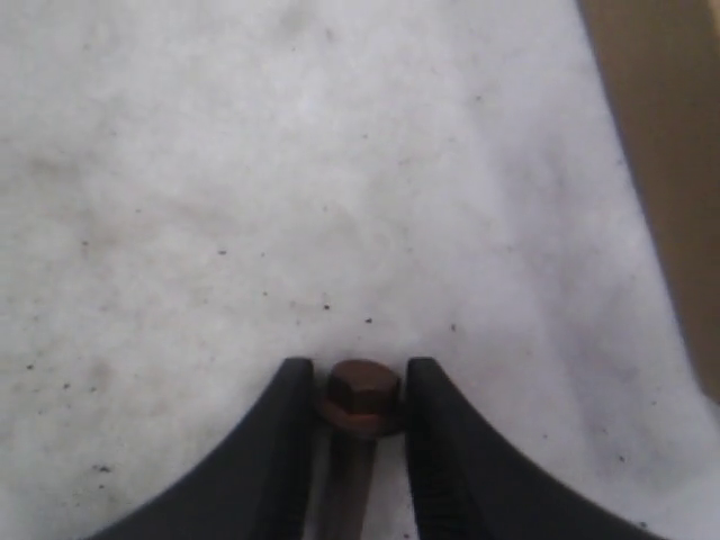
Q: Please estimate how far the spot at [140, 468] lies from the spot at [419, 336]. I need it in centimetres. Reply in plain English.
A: Straight line: 6.8 cm.
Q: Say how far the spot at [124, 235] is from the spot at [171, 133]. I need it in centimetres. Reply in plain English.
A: Straight line: 2.4 cm.
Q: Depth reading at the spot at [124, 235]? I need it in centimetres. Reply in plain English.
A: 11.6 cm.
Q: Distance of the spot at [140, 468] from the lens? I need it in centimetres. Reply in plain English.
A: It's 12.2 cm away.
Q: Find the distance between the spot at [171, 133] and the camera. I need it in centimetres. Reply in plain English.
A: The camera is 11.5 cm from the spot at [171, 133].
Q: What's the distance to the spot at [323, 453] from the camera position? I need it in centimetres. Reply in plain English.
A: 12.4 cm or so.
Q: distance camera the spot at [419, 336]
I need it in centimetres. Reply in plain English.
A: Roughly 12.5 cm.
